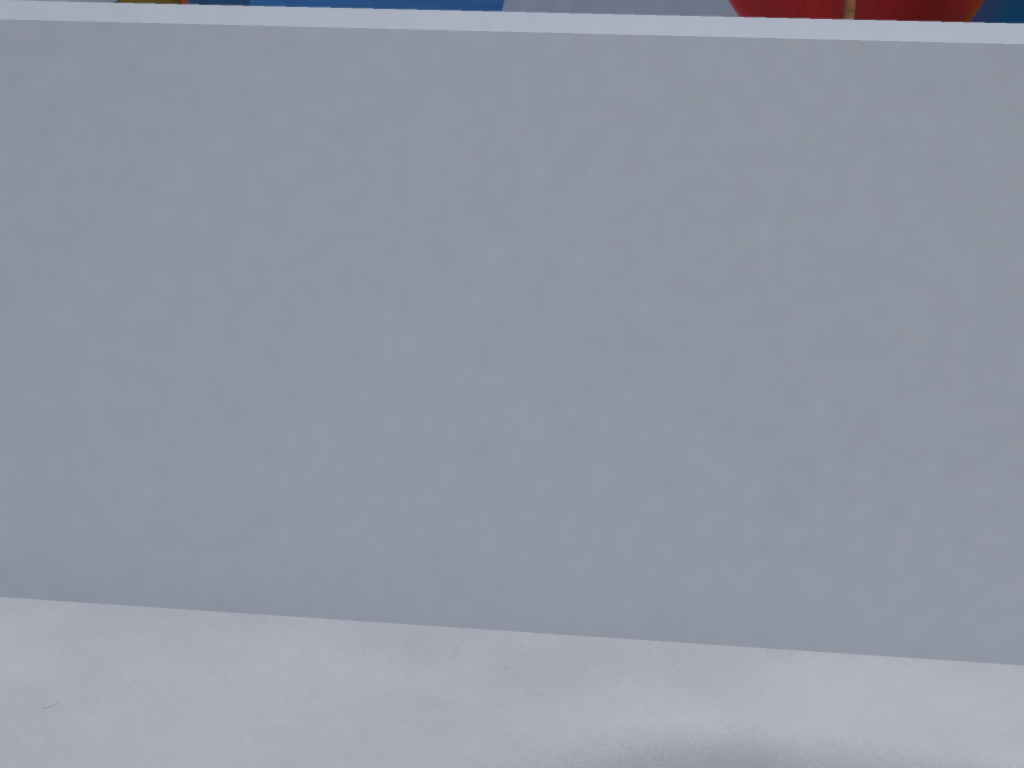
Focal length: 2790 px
How far away from the viewer does the surface at 221,1 sit?
a. 718 mm
b. 1360 mm
c. 379 mm
a
How far into the scene is the surface at 96,367, counting from the camera?
a. 342 mm
b. 137 mm
c. 540 mm
d. 216 mm
c
depth from camera for the surface at 442,31
a. 104 mm
b. 501 mm
c. 176 mm
d. 297 mm
b
How far from the camera would you say the surface at 985,39 is?
a. 484 mm
b. 183 mm
c. 298 mm
d. 788 mm
a
The surface at 985,39 from the surface at 603,346, distance?
a. 90 mm
b. 365 mm
c. 229 mm
d. 144 mm
a
distance the surface at 659,724 and the surface at 534,251
a. 89 mm
b. 190 mm
a
